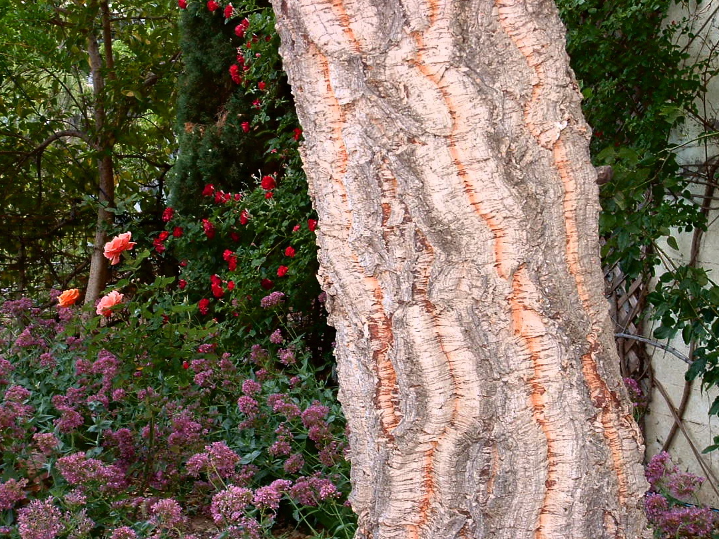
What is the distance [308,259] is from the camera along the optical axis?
3.46 m

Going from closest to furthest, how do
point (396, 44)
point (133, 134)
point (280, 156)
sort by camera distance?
point (396, 44), point (280, 156), point (133, 134)

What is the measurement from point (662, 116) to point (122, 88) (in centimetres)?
346

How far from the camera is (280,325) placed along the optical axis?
3672mm

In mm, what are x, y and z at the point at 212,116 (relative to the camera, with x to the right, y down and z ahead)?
(-861, -896, 4380)

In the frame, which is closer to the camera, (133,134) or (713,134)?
(713,134)

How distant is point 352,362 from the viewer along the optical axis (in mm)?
1184

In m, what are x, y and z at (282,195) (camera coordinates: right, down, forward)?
(-0.37, -0.36, 3.60)

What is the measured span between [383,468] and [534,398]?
263 mm

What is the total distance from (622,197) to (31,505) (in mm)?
1743

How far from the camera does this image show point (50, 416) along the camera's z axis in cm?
242

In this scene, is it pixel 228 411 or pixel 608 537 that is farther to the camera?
pixel 228 411

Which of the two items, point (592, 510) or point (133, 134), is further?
point (133, 134)

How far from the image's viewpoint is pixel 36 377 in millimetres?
2881

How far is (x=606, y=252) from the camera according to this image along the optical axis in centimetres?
248

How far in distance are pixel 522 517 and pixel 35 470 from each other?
4.61ft

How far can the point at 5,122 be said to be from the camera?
640 centimetres

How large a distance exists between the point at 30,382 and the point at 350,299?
6.59 feet

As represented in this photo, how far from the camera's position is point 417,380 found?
1112 mm

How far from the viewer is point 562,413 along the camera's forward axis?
111 centimetres

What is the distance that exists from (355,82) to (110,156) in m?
4.49

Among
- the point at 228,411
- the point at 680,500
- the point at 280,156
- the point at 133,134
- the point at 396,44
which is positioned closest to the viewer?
the point at 396,44

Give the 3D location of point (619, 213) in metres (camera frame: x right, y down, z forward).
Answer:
(0.80, -0.17, 2.29)
